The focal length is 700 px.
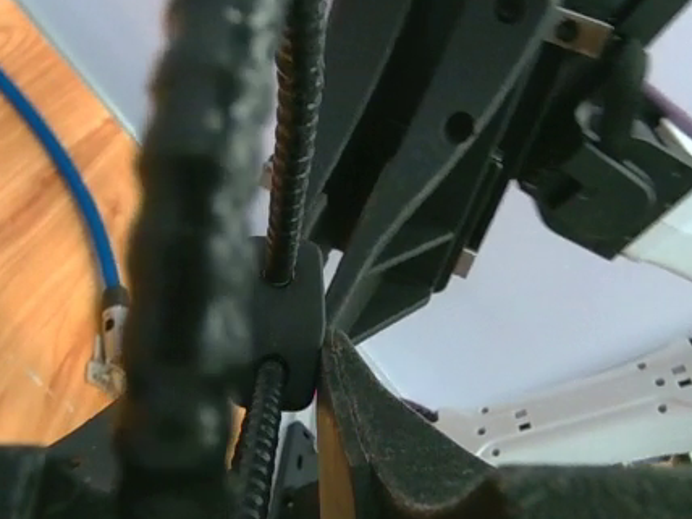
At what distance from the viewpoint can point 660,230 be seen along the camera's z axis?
336 millimetres

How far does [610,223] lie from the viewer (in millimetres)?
305

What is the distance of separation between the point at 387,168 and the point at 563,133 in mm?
126

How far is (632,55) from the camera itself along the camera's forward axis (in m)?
0.273

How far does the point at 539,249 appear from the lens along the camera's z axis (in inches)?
31.29

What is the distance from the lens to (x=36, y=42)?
0.590 meters

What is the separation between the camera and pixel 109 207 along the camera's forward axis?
0.572m

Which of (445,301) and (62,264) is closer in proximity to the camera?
(62,264)

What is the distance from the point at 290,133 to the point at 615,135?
218 millimetres

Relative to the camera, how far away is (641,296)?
819 mm

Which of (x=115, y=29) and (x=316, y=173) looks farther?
(x=115, y=29)

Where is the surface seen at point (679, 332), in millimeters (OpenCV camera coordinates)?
(381, 83, 841)

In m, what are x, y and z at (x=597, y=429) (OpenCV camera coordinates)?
(0.167, 0.114, 0.488)

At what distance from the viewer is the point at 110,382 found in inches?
4.43

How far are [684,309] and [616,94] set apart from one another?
0.624 meters

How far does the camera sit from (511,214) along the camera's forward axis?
30.50 inches

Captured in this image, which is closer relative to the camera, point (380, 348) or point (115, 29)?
point (115, 29)

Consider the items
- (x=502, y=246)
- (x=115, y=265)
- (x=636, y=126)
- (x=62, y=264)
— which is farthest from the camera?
(x=502, y=246)

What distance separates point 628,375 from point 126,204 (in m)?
0.416

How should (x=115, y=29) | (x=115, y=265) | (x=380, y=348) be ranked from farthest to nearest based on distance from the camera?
(x=380, y=348), (x=115, y=29), (x=115, y=265)

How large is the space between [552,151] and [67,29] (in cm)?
58.2

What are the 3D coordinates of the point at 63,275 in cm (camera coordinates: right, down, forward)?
(-20.5, 1.2, 48.8)

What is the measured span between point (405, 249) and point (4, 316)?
0.324 metres
